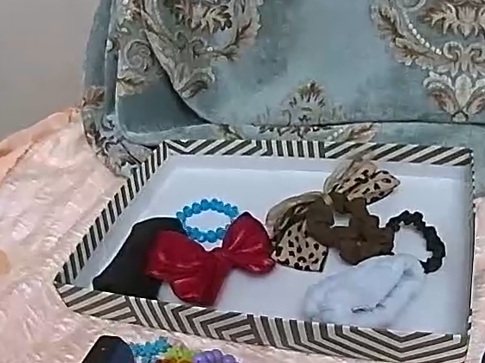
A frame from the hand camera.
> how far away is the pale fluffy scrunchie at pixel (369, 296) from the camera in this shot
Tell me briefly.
The pale fluffy scrunchie at pixel (369, 296) sits about 35.6 cm away.
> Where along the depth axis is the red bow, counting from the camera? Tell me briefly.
The depth is 42.7 cm.
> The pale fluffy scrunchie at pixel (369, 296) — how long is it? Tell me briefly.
Best guess, 8.0 cm.
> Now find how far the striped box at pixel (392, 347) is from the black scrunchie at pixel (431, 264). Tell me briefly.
About 9.7 cm, straight-line.
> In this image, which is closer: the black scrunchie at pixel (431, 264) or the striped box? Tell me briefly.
The striped box is closest.
